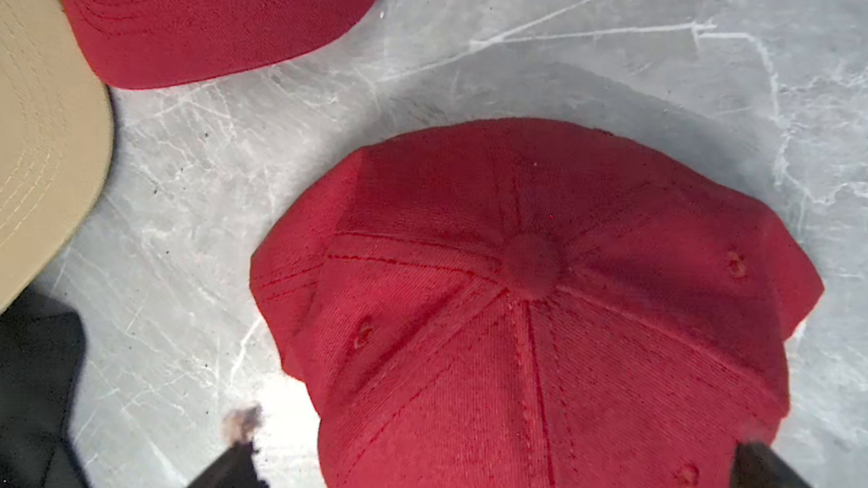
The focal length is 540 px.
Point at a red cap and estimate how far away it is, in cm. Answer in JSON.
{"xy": [535, 305], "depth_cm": 14.0}
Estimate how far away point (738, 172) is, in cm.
22.2
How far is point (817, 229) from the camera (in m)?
0.22
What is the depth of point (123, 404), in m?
0.26
